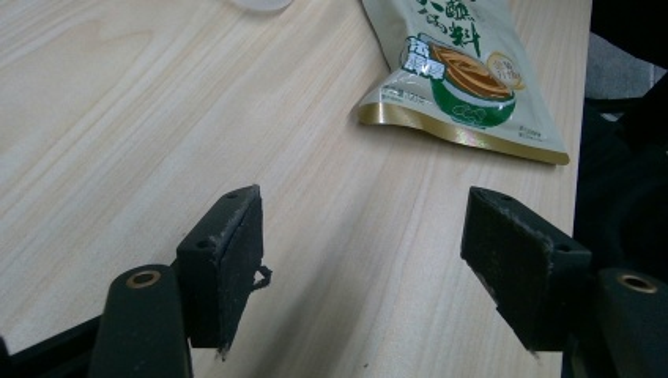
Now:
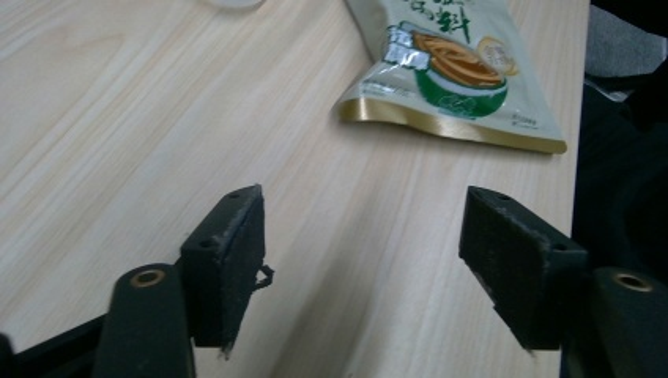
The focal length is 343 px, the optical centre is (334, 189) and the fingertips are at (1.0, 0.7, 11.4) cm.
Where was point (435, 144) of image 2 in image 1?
[447, 149]
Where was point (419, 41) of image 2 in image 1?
[435, 52]
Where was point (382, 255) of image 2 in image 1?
[396, 254]
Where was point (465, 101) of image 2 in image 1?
[476, 111]
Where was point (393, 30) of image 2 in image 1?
[412, 41]
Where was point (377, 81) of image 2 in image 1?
[395, 87]
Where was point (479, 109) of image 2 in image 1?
[489, 119]
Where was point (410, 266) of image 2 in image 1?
[422, 265]
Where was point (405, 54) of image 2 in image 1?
[423, 63]
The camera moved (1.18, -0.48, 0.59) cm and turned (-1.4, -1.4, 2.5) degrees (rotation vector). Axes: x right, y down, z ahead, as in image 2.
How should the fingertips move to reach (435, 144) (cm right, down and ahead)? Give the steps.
Match in image 1: (447, 149)
Lens distortion: small
Corrected for the turn = (447, 149) rotated by (1.4, 1.4, -2.5) degrees = (455, 135)
Shift in x = 455 - 435 = 20 px
Pixels from centre = 455 - 334 = 121 px
Depth = (focal length × move right - pixels from centre × move ahead) / shift = (343 × 1.18 - 121 × 0.59) / 20 = (404.74 - 71.39) / 20 = 333.35 / 20 = 16.7 cm
Right of the camera = (x - centre x) × depth / focal length = (435 - 334) × 16.7 / 343 = 4.9 cm
Down from the camera = (y - centre y) × depth / focal length = (144 - 189) × 16.7 / 343 = -2.2 cm
Offset = (right, down, depth) - fingertips = (4.9, -2.2, 16.7) - (1.0, 0.7, 11.4) = (3.9, -2.9, 5.3) cm
If I closed now, would that point be between the fingertips? no
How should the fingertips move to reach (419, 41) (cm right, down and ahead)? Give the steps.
Match in image 1: (435, 52)
Lens distortion: small
Corrected for the turn = (435, 52) rotated by (1.4, 1.4, -2.5) degrees = (439, 37)
Shift in x = 439 - 419 = 20 px
Pixels from centre = 439 - 334 = 105 px
Depth = (focal length × move right - pixels from centre × move ahead) / shift = (343 × 1.18 - 105 × 0.59) / 20 = (404.74 - 61.95) / 20 = 342.79 / 20 = 17.1 cm
Right of the camera = (x - centre x) × depth / focal length = (419 - 334) × 17.1 / 343 = 4.2 cm
Down from the camera = (y - centre y) × depth / focal length = (41 - 189) × 17.1 / 343 = -7.4 cm
Offset = (right, down, depth) - fingertips = (4.2, -7.4, 17.1) - (1.0, 0.7, 11.4) = (3.2, -8.1, 5.7) cm
If I closed now, would that point be between the fingertips? no
